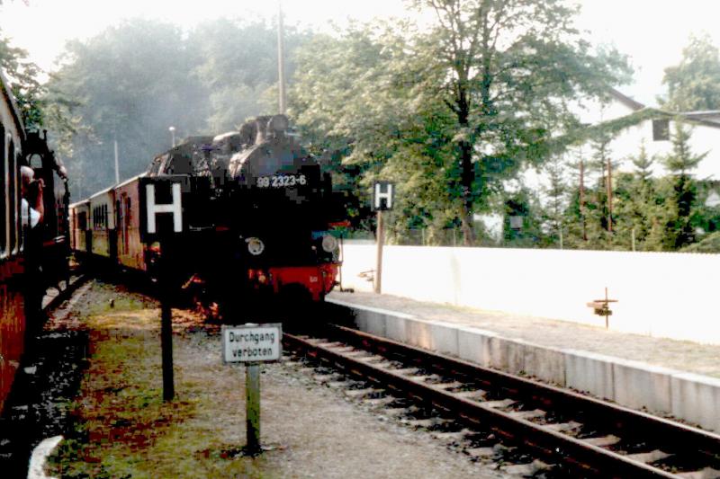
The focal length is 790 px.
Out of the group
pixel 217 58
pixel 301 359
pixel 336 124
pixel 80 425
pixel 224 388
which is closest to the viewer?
pixel 80 425

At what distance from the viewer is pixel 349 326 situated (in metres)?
14.8

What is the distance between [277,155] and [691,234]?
1242cm

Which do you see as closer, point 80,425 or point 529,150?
point 80,425

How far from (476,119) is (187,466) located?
19.1 metres

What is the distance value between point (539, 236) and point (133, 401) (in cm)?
2370

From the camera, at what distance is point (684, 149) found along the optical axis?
21875 millimetres

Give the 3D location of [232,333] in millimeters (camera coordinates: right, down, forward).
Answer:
(-1034, 767, 6402)

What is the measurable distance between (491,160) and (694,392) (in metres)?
19.4

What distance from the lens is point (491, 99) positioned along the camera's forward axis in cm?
2525

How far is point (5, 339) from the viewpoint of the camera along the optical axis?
5617 mm

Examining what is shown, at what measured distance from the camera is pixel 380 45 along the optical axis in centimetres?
2830

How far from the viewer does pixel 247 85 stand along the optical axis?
238 ft

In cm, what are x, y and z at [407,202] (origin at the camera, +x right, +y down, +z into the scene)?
(170, -132, 2831)

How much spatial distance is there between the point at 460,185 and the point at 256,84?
1934 inches

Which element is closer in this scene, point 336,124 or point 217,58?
point 336,124

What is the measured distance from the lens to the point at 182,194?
8367 millimetres

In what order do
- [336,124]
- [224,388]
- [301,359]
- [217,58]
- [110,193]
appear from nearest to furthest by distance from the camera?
[224,388] → [301,359] → [110,193] → [336,124] → [217,58]

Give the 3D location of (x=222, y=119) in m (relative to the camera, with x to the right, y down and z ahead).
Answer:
(-10.93, -9.60, 62.78)

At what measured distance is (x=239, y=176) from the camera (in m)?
13.9

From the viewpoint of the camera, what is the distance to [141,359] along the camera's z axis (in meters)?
10.8

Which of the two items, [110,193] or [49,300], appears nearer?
[49,300]

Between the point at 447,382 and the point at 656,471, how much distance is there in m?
4.14
